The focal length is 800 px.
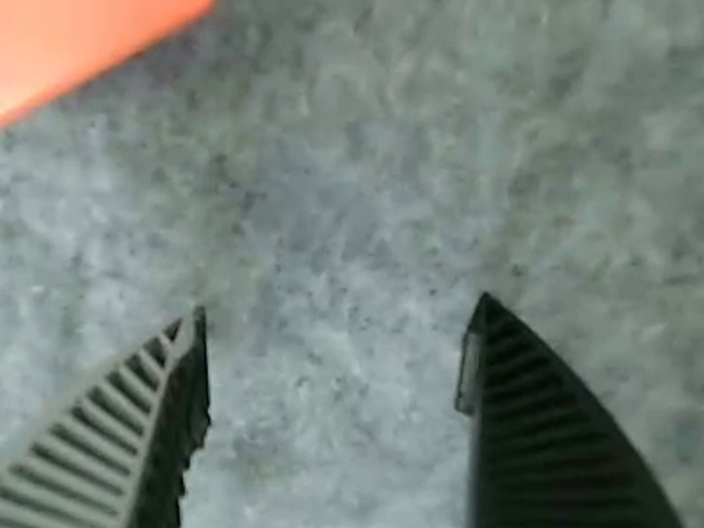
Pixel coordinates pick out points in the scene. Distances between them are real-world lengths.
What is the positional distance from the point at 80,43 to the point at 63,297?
43 mm

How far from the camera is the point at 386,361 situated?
13.1 cm

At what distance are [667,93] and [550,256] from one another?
0.03 meters

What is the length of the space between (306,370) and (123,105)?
0.168 feet

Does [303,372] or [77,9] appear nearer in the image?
[77,9]

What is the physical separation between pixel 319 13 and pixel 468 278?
47 mm

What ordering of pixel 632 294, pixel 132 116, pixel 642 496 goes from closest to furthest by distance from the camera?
pixel 642 496, pixel 132 116, pixel 632 294

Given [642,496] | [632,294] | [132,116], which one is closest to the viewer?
[642,496]

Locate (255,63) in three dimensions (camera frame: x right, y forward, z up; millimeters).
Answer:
(-13, 107, 27)

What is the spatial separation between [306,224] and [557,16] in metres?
0.04

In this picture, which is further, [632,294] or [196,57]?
[632,294]

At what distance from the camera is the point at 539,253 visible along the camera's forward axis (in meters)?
0.12

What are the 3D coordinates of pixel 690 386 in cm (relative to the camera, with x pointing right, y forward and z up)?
(5.6, 13.8, -2.0)

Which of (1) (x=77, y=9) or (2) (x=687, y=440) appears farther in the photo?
(2) (x=687, y=440)

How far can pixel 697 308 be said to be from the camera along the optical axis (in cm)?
13.2

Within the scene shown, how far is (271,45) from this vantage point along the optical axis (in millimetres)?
106

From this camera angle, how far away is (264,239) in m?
0.12

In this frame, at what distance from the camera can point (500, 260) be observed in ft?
0.41

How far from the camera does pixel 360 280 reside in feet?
0.41

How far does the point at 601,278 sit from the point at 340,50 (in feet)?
0.18

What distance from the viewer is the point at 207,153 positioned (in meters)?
0.11

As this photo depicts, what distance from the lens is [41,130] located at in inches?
4.27

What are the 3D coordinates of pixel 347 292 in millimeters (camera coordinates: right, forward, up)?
(-1, 125, -4)
